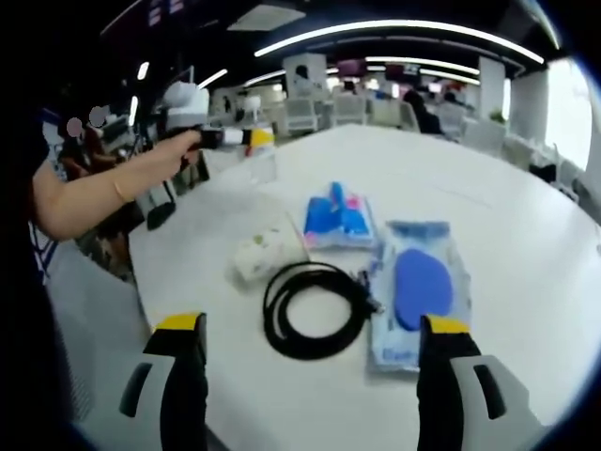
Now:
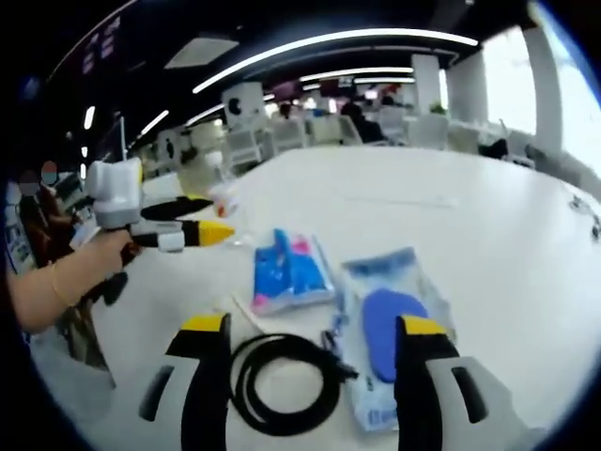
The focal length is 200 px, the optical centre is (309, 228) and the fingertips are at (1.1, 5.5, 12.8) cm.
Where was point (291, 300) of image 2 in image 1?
[337, 240]
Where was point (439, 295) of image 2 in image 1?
[464, 267]
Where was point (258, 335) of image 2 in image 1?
[304, 261]
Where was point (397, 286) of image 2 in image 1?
[430, 250]
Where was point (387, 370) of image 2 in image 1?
[408, 318]
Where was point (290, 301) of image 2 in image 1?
[336, 242]
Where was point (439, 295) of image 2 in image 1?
[463, 267]
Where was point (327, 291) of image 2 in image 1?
[369, 239]
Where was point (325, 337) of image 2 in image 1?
[361, 275]
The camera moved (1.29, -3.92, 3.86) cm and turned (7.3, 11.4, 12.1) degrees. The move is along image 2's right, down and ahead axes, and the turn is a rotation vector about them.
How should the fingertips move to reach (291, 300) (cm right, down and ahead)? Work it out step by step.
In image 1: (337, 240)
Lens distortion: too large to triangulate
Depth by eye ≈ 21.5 cm
Right of the camera ≈ -2.0 cm
Down from the camera ≈ 8.1 cm
Offset = (right, down, depth) - fingertips = (-2.0, 8.1, 21.5) - (1.1, 5.5, 12.8) = (-3.1, 2.6, 8.7) cm
Between the fingers? no
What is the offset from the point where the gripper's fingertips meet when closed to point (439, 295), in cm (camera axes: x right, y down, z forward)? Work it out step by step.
In image 1: (464, 267)
Lens distortion: too large to triangulate
Depth by eye ≈ 18.6 cm
Right of the camera ≈ 15.2 cm
Down from the camera ≈ 7.7 cm
Offset = (right, down, depth) - fingertips = (15.2, 7.7, 18.6) - (1.1, 5.5, 12.8) = (14.1, 2.2, 5.8) cm
Between the fingers? no
